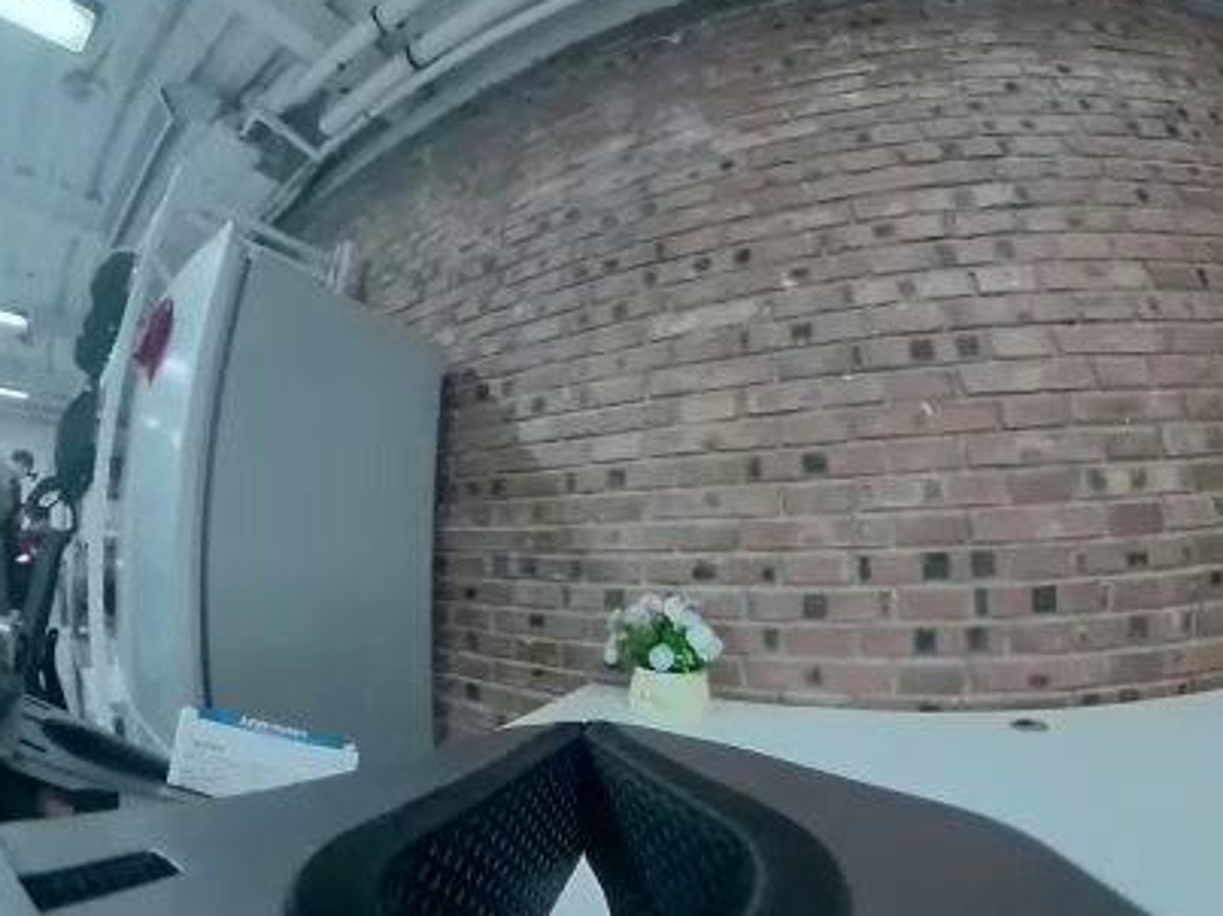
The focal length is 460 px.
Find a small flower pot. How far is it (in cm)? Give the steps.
Pixel: (675, 699)
Edge pixels: (629, 693), (708, 697)
Size in the image = √((708 − 629)² + (697 − 693)²) = 79 px
True size ≈ 11.9 cm
Depth = focal length × true size / size in the image = 460 × 11.9 / 79 = 69.3 cm
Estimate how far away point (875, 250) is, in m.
0.684
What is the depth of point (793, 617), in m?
0.703
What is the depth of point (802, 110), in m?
0.750
